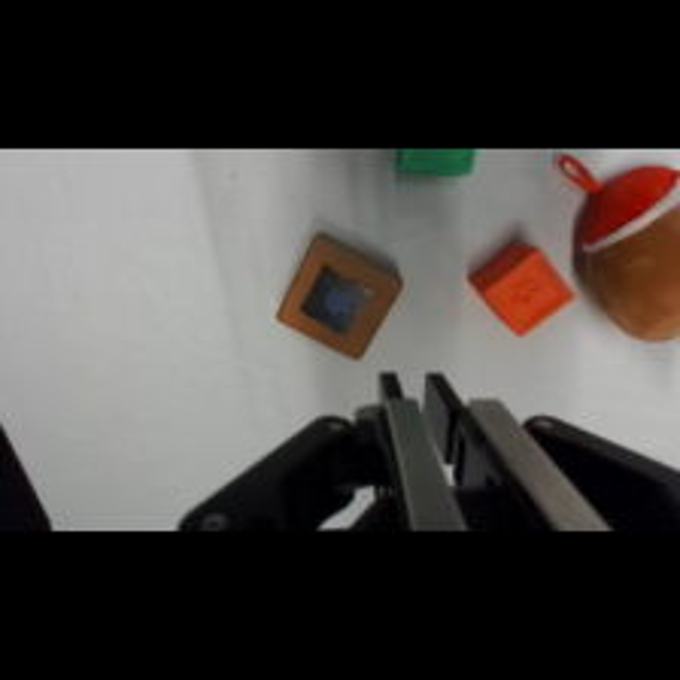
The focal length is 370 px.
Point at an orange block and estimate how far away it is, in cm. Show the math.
Pixel: (520, 283)
Edges: (499, 259), (546, 318)
Size in the image = sqrt((546 - 499)**2 + (318 - 259)**2) = 75 px
Physical size ~ 6.6 cm
Distance = focal length * physical size / size in the image = 370 * 6.6 / 75 = 32.6 cm
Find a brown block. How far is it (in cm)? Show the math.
Pixel: (338, 295)
Edges: (319, 340), (362, 254)
Size in the image = sqrt((362 - 319)**2 + (340 - 254)**2) = 96 px
Physical size ~ 9.0 cm
Distance = focal length * physical size / size in the image = 370 * 9.0 / 96 = 34.7 cm
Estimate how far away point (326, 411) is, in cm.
42.2
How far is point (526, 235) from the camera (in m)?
0.344
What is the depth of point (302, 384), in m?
0.411
